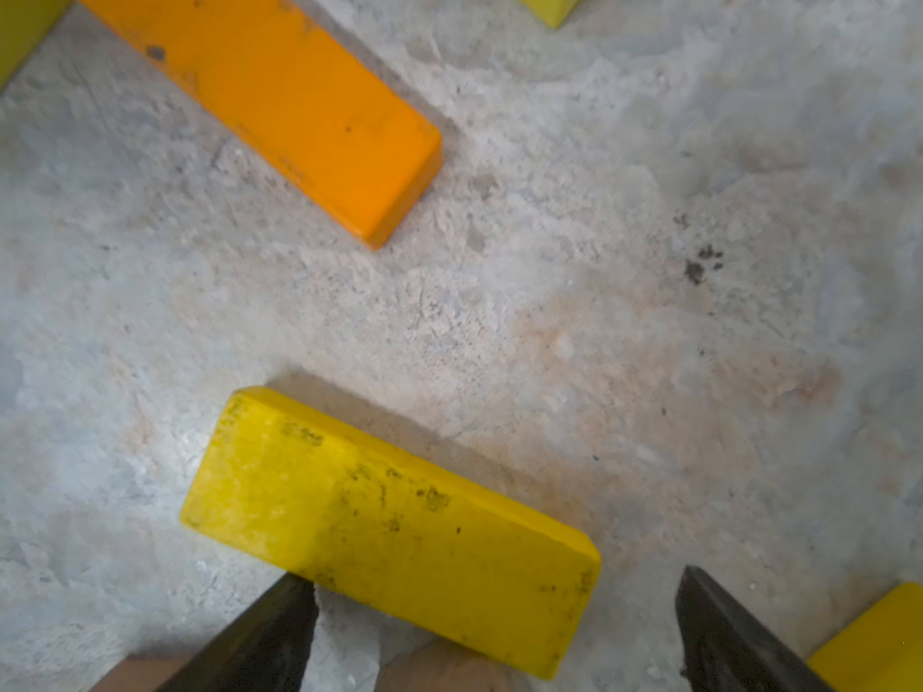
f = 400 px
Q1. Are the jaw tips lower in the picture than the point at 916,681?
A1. Nope

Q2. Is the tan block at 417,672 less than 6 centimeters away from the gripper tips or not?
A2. Yep

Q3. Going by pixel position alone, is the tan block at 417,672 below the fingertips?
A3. Yep

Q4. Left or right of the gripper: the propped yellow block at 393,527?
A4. left

